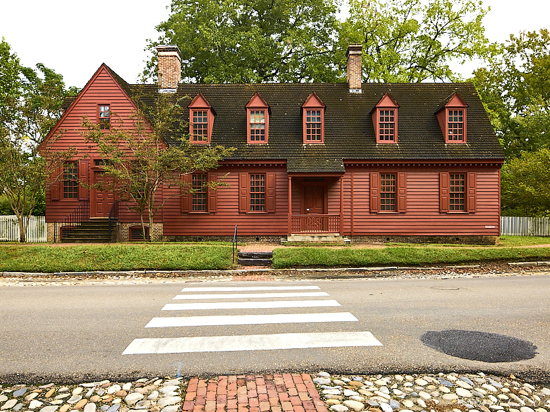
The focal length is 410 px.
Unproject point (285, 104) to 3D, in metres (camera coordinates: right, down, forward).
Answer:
(0.53, -5.29, 21.35)

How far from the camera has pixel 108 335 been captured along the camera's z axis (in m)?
5.79

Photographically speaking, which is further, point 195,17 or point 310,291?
point 195,17

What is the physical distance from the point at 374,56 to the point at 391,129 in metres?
10.7

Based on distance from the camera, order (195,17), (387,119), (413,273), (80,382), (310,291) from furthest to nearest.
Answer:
(195,17)
(387,119)
(413,273)
(310,291)
(80,382)

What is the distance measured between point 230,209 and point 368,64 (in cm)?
1466

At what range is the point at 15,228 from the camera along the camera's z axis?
2044 centimetres

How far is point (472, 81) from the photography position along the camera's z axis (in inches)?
1233

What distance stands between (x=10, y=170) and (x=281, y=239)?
11.3 m

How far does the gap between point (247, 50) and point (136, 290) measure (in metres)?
20.2

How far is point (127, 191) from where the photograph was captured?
1791 centimetres

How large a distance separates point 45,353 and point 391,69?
28.1 metres

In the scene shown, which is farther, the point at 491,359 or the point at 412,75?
the point at 412,75

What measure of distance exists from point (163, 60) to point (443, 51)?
1899cm

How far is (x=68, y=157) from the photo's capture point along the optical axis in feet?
58.2

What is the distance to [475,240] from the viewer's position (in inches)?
762

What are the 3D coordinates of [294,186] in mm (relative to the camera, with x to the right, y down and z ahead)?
(933, -948, 19728)

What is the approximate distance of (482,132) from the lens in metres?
20.3

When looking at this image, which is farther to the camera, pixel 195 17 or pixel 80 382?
pixel 195 17

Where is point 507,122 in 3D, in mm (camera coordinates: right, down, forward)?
(17148, -6161, 30173)

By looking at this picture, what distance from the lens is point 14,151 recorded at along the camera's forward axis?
1553 cm

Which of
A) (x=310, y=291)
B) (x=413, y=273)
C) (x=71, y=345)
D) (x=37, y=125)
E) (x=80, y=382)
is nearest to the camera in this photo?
(x=80, y=382)

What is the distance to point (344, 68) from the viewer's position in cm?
2824
